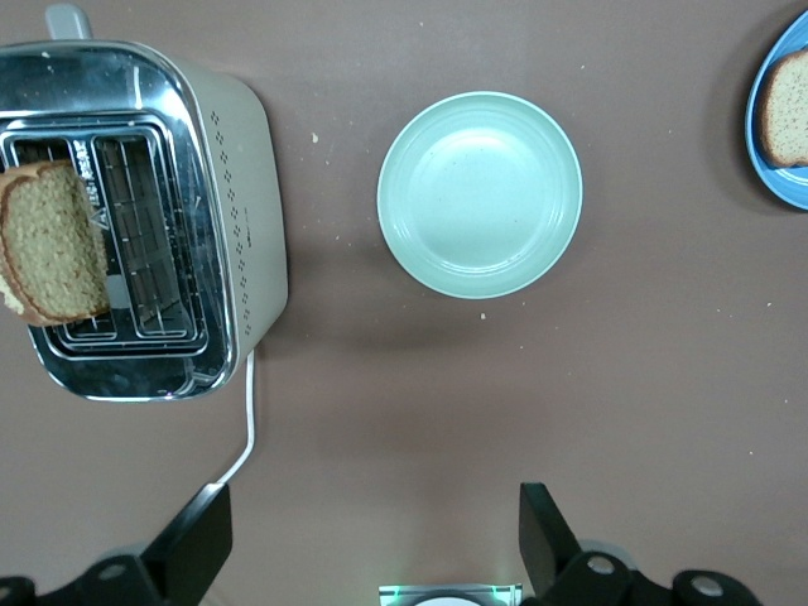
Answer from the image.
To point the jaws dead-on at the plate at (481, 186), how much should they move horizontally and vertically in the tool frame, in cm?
Right by 8.3 cm, up by 15.5 cm.

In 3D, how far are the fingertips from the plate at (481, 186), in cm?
Approx. 38.1 cm.

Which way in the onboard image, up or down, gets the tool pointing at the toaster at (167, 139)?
Up.

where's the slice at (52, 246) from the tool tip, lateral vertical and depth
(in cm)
Left by 22.4 cm, up by 8.9 cm, forward by 16.2 cm.

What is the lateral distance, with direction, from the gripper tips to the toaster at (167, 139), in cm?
Left by 14.4 cm.

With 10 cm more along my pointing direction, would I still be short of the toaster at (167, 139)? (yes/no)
Yes.

